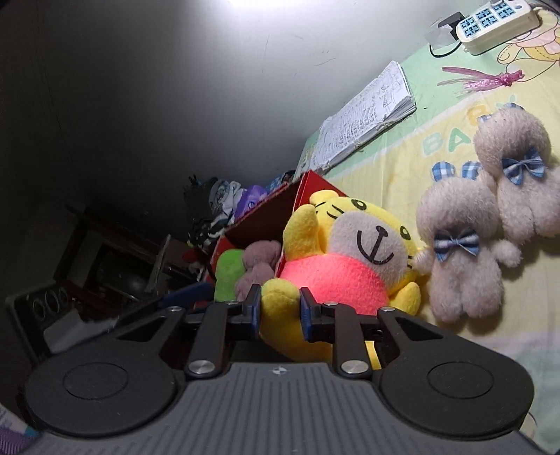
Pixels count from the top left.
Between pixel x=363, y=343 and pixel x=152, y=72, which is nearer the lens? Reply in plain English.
Of pixel x=152, y=72 and pixel x=363, y=343, nearest the camera position is pixel x=363, y=343.
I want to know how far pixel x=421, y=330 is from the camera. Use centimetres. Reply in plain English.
Pixel x=421, y=330 has a depth from the camera of 6.8 centimeters.
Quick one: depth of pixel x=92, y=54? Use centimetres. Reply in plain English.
In this image, the depth of pixel x=92, y=54 is roughly 63.1 centimeters.
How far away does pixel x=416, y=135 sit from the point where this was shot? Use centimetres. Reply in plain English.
The camera sees pixel x=416, y=135 at a depth of 35.6 centimeters.
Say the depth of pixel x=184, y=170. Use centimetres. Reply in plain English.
Along the camera's viewing axis, pixel x=184, y=170 is 119.3 centimeters out.
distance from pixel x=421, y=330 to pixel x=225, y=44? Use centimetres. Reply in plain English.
In the real scene, pixel x=421, y=330 and pixel x=225, y=44 are separated by 75.9 centimeters, point to point.
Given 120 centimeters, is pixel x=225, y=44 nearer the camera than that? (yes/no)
Yes.
